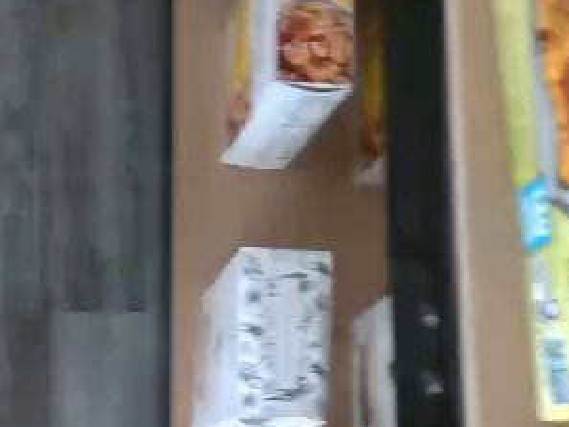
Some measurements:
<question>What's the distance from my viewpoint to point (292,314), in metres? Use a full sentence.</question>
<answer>The range from the camera to point (292,314) is 0.799 metres.</answer>
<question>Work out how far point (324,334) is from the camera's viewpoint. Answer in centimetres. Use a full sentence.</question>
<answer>The estimated depth of point (324,334) from the camera is 80.2 centimetres.</answer>
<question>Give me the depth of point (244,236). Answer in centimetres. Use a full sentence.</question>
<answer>The distance from the camera to point (244,236) is 100.1 centimetres.</answer>
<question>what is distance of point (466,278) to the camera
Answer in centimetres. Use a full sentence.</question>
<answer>Relative to the camera, point (466,278) sits at a depth of 32.7 centimetres.</answer>
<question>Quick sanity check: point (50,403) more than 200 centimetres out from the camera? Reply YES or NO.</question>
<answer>NO</answer>
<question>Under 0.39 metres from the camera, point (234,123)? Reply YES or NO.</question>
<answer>NO</answer>
